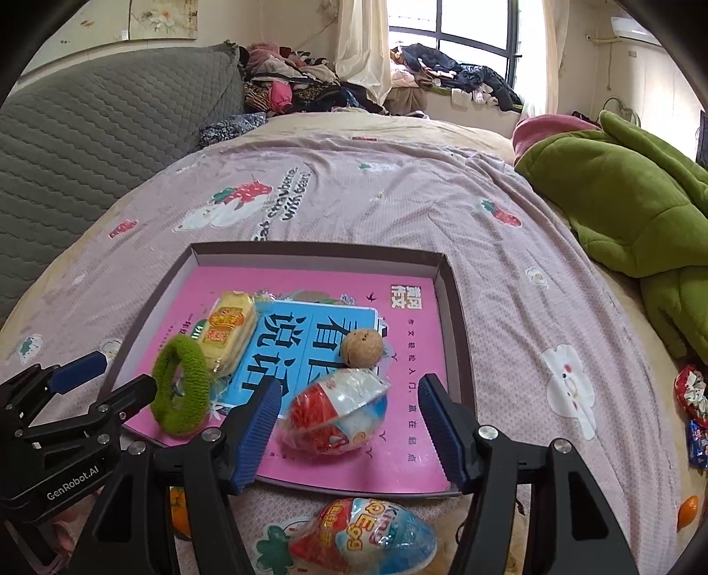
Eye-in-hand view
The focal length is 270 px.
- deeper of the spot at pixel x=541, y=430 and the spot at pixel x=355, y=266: spot at pixel x=355, y=266
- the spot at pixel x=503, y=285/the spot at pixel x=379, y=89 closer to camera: spot at pixel x=503, y=285
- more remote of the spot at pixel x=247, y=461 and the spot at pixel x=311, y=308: spot at pixel x=311, y=308
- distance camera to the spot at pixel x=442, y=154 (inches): 21.4
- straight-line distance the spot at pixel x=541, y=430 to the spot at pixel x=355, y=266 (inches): 9.4
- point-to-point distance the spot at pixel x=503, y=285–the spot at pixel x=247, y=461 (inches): 11.8
